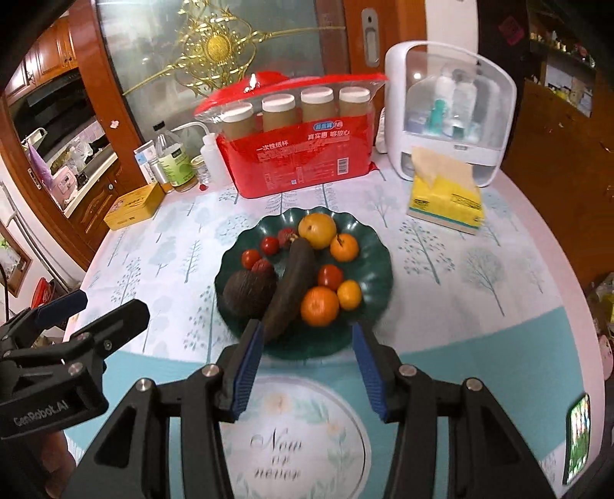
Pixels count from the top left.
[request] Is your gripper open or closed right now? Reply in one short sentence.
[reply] My gripper is open.
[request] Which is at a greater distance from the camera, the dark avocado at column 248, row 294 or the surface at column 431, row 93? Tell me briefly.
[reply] The surface at column 431, row 93 is further.
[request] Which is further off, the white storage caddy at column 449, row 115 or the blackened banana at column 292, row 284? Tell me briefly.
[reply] The white storage caddy is farther.
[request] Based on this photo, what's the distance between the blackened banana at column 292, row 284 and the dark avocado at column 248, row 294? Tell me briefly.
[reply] It's about 50 mm.
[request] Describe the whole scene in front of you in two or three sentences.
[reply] A table with a tree-patterned cloth holds a dark green plate of mixed fruit, with my black gripper reaching in from the near side. Behind the plate are a red package of paper cups, some bottles, a yellow pack of tissues and a white plastic caddy. Wooden doors and cabinets can be seen in the background.
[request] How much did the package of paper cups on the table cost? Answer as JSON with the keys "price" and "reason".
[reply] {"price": null, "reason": "I can't tell what the paper cups cost from this photo."}
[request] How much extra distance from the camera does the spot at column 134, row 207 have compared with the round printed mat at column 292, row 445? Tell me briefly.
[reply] 256 mm more distance.
